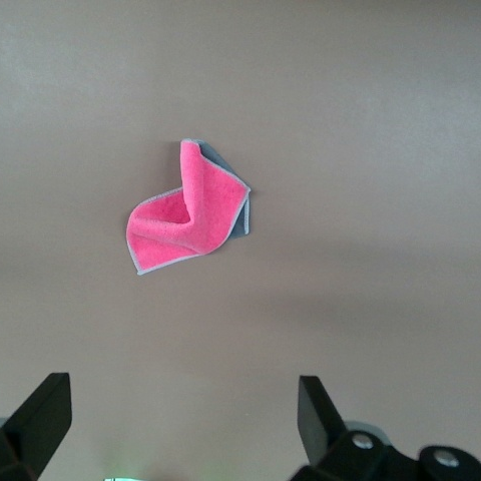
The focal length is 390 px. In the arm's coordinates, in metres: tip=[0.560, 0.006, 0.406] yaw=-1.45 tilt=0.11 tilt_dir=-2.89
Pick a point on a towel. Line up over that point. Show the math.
Towel: at (181, 224)
Going straight down, the gripper lands at: (199, 225)
Error right in the picture ~ -0.024 m
Error up in the picture ~ -0.001 m
Picture right, in the arm's axes = (cos(yaw), sin(yaw)) = (cos(-1.45), sin(-1.45)) = (0.121, -0.993)
Picture up, in the arm's axes = (-sin(yaw), cos(yaw)) = (0.993, 0.121)
Move = error right * picture right + error up * picture up = -0.024 * (0.121, -0.993) + (-0.001) * (0.993, 0.121) = (-0.004, 0.024) m
New position = tip + move = (0.560, 0.006) + (-0.004, 0.024) = (0.556, 0.030) m
Distance to move = sqrt((-0.004)**2 + 0.024**2) = 0.024 m
Already lined up (within 0.02 m)? 0.024 >= 0.02, so no
